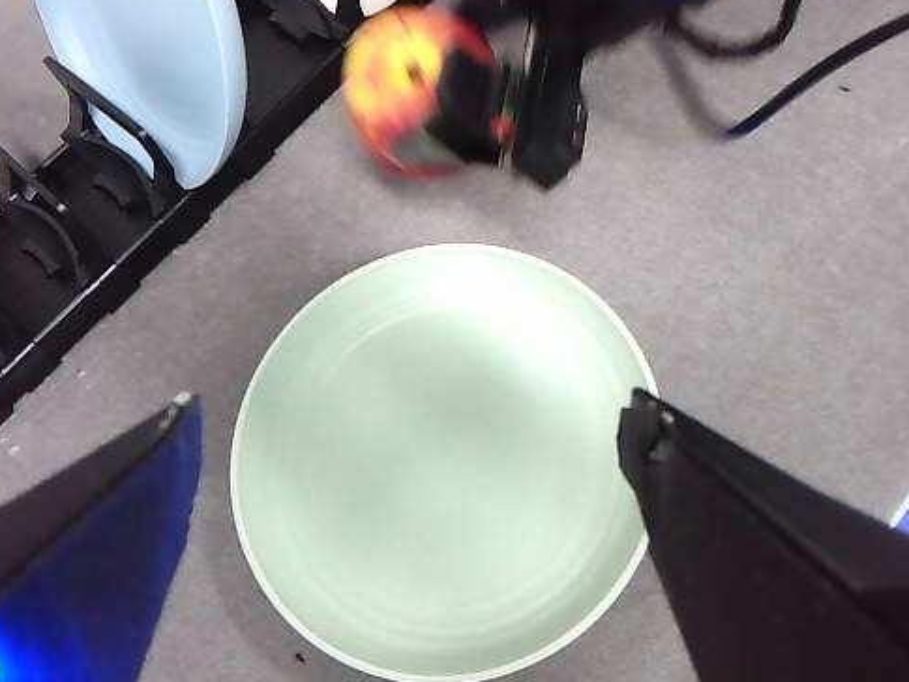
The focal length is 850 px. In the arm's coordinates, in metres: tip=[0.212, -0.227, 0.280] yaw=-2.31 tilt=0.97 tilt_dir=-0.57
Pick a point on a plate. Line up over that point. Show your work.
Plate: pixel (441, 523)
Where the gripper would land: (576, 671)
Offset right in the image ≈ -0.055 m
Offset up in the image ≈ 0.062 m
Image right, in the arm's axes = (cos(yaw), sin(yaw)) = (cos(-2.31), sin(-2.31)) = (-0.674, -0.739)
Image up, in the arm's axes = (-sin(yaw), cos(yaw)) = (0.739, -0.674)
Move = offset right × image right + offset up × image up = -0.055 × (-0.674, -0.739) + 0.062 × (0.739, -0.674) = (0.083, -0.001) m
Goal = tip + move = (0.212, -0.227) + (0.083, -0.001) = (0.295, -0.228) m
Distance to move = √(0.083² + (-0.001)²) = 0.083 m
Already lined up (within 0.02 m)? 0.083 ≥ 0.02, so no
